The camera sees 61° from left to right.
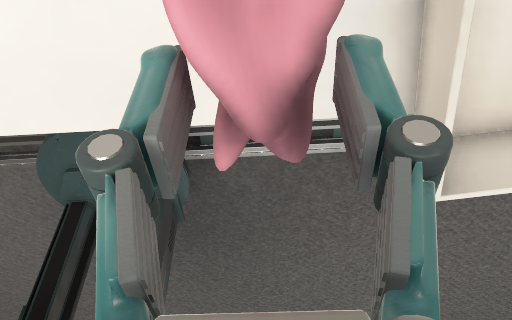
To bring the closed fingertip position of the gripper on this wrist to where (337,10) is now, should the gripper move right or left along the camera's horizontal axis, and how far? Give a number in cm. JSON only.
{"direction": "right", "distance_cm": 2.0}

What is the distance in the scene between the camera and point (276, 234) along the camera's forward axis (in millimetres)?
1873

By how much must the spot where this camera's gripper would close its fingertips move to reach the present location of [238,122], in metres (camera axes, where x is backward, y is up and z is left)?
(0.017, -0.010, 0.007)

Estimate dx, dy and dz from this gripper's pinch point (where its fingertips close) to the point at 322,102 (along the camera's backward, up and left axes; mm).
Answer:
(-334, 42, -70)

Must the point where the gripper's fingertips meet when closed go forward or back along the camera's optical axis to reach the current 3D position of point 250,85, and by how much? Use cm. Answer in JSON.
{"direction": "back", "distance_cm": 2.2}

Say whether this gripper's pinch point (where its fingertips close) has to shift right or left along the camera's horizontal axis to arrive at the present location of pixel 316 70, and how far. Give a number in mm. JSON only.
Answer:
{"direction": "right", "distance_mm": 19}

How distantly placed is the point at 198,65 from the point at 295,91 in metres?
0.03

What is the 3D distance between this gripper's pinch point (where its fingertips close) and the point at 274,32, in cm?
2.4

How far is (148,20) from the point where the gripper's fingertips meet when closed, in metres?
0.30

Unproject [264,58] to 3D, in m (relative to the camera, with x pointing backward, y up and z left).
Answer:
(-0.115, 0.027, -0.002)

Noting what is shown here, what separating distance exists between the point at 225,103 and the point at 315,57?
1.11 inches

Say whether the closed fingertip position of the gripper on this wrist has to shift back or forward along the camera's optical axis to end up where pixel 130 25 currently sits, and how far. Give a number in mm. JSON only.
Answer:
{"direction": "forward", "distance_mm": 270}

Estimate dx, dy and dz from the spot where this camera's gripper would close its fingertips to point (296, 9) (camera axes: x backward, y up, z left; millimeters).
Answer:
(22, 20, -9)

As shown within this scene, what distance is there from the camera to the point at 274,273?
2.10 m

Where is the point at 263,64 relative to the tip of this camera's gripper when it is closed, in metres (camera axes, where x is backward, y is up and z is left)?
(0.020, 0.006, 0.000)

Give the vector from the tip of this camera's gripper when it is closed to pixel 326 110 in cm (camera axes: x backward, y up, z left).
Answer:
(-34.2, 3.5, -7.6)

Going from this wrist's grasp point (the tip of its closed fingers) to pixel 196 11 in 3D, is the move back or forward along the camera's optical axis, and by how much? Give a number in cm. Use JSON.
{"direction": "back", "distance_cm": 2.5}

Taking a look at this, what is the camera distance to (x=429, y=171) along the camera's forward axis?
3.88 inches

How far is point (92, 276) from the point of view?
6.939ft

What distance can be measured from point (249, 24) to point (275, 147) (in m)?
0.04
